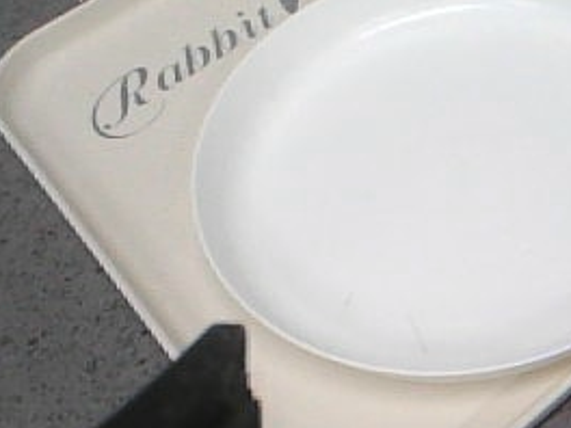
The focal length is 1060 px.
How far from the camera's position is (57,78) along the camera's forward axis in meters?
0.450

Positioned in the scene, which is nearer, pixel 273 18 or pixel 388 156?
pixel 388 156

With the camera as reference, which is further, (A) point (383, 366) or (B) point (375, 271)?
(B) point (375, 271)

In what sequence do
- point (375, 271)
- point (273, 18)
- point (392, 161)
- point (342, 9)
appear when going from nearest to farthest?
point (375, 271)
point (392, 161)
point (342, 9)
point (273, 18)

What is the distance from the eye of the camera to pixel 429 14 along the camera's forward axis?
413mm

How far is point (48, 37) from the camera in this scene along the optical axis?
17.91 inches

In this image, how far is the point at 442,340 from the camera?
0.329 metres

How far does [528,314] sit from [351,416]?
6.3 cm

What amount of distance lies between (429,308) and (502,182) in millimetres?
54

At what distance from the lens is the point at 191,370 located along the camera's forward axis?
10.6 cm

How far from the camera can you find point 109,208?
40.1 centimetres

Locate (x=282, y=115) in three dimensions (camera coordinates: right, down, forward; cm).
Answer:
(-0.1, -3.7, 40.1)

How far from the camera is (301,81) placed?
1.334 feet

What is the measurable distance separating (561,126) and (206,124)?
0.127 meters

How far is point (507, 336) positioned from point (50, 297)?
0.160 m

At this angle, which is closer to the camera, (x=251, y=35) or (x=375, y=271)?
(x=375, y=271)

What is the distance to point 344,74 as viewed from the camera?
40.7cm

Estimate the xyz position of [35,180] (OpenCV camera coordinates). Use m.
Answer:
(-0.093, -0.013, 0.421)

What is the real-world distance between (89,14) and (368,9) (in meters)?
0.121

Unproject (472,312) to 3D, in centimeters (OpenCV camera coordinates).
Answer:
(5.9, 3.1, 33.2)

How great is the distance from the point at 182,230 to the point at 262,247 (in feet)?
0.114

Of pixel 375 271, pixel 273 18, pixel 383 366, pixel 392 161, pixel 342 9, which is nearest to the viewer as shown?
pixel 383 366

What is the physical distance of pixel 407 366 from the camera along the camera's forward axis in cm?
32.5
